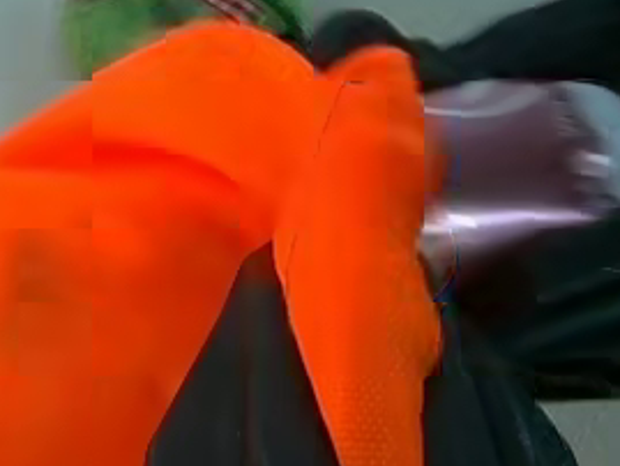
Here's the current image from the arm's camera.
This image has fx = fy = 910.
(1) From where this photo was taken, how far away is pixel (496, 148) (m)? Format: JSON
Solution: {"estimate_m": 0.116}
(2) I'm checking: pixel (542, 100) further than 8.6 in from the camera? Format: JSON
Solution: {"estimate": false}
